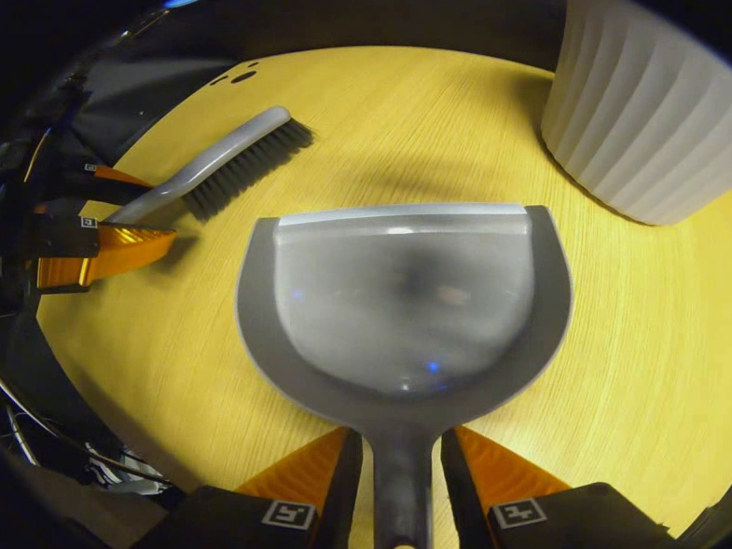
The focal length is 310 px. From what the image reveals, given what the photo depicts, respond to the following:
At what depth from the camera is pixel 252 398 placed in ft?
0.573

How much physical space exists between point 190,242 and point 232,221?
0.152 ft

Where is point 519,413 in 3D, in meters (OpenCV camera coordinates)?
(0.094, 0.096, 0.147)

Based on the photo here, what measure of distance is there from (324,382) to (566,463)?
17.4 centimetres

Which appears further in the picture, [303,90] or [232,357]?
[303,90]

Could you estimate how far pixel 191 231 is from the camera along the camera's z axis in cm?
23.7

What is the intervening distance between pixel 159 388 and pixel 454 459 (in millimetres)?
227

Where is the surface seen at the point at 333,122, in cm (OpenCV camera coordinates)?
(-3.6, -17.5, 26.5)

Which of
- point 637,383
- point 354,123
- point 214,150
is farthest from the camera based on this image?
point 354,123

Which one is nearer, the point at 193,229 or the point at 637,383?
the point at 637,383

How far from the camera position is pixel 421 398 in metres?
0.152

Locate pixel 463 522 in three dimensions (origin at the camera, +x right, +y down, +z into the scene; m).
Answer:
(0.030, 0.091, 0.061)

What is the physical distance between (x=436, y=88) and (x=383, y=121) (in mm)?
102

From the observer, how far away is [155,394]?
184mm

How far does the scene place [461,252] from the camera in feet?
0.587

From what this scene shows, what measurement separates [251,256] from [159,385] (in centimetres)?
15.0

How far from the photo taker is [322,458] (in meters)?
0.101

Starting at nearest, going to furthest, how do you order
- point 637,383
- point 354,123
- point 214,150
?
point 637,383
point 214,150
point 354,123

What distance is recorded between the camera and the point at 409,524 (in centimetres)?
8.5

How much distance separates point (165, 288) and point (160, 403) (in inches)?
4.32

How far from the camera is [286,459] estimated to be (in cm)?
9.8

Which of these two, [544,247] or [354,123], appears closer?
[544,247]

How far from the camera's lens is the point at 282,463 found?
0.311 ft
